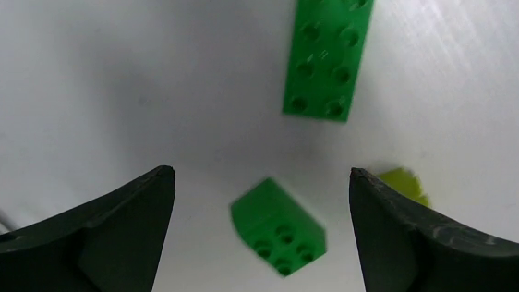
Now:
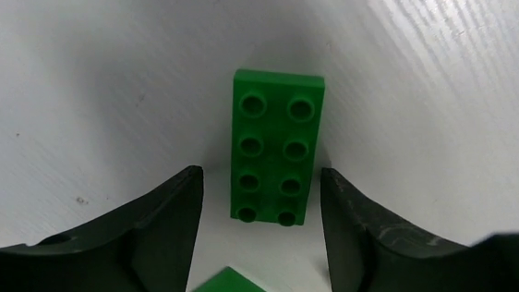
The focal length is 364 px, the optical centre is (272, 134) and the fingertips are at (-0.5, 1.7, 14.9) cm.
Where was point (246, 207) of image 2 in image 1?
[298, 97]
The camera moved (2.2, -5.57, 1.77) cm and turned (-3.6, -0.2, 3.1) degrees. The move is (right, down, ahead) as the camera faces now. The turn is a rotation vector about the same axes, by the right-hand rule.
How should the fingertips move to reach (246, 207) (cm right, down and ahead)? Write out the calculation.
Match in image 1: (298, 97)
Lens distortion: small
With the camera's turn undone = (298, 97) rotated by (3.6, 0.2, -3.1) degrees = (297, 72)
Shift in y = 72 - 207 = -135 px
Pixels from centre = 72 - 134 = -62 px
Depth = (focal length * move down - pixels from centre * move ahead) / shift = (364 * (-5.57) - (-62) * 1.77) / (-135) = (-2027.48 - (-109.74)) / (-135) = -1917.74 / (-135) = 14.2 cm
Right of the camera = (x - centre x) * depth / focal length = (246 - 272) * 14.2 / 364 = -1.0 cm
Down from the camera = (y - centre y) * depth / focal length = (207 - 134) * 14.2 / 364 = 2.8 cm
Offset = (right, down, depth) - fingertips = (-1.0, 2.8, 14.2) - (-0.5, 1.7, 14.9) = (-0.5, 1.1, -0.7) cm
Between the fingers? yes
